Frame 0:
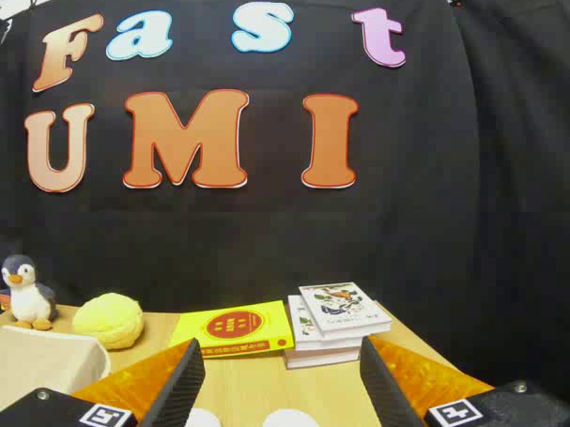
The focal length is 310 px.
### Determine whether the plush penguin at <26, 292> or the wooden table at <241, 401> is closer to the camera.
The wooden table

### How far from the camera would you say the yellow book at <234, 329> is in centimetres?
Around 58.3 cm

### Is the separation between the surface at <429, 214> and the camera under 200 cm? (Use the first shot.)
Yes

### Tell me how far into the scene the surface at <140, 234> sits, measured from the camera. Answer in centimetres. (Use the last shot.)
Around 83.8 cm

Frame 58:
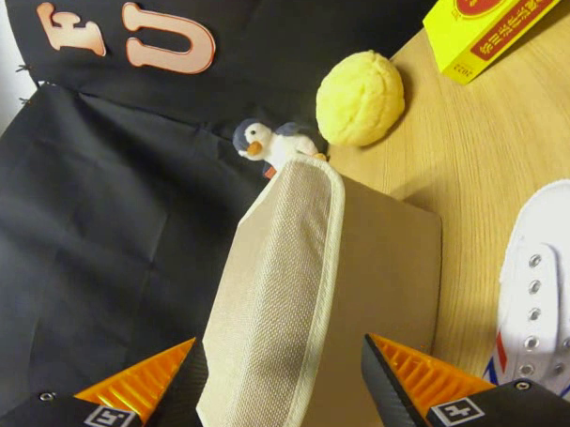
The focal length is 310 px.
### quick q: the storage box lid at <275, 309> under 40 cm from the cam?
Yes

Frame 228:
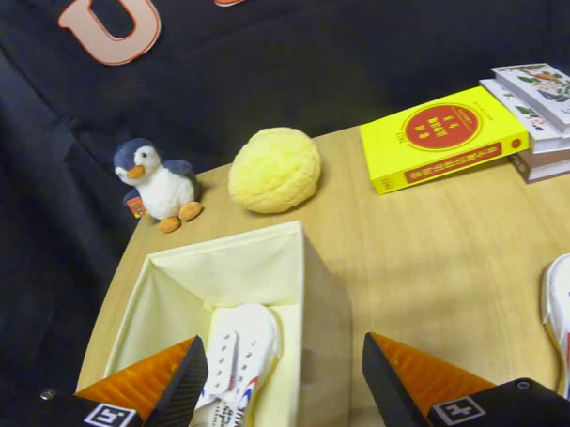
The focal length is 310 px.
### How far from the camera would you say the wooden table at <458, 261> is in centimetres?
Around 33.4 cm

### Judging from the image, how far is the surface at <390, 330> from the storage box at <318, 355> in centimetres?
Around 14.7 cm

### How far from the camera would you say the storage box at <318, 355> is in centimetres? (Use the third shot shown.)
Around 20.2 cm

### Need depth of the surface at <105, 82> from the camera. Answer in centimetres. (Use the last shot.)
Around 70.8 cm

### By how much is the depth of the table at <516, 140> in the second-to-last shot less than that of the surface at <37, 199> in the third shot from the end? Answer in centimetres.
57.8 cm

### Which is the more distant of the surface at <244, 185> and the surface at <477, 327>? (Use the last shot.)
The surface at <244, 185>

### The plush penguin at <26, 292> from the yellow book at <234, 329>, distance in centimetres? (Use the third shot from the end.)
Around 53.7 cm

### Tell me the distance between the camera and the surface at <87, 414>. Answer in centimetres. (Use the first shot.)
Around 5.8 cm

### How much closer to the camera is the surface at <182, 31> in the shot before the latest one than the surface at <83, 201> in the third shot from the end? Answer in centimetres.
14.7 cm

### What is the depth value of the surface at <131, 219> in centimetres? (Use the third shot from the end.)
Around 83.1 cm

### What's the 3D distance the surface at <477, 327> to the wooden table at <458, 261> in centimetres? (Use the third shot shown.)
Around 10.1 cm

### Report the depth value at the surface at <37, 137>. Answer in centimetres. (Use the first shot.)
Around 77.1 cm

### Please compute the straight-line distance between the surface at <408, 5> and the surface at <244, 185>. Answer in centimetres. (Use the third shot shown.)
Around 55.1 cm

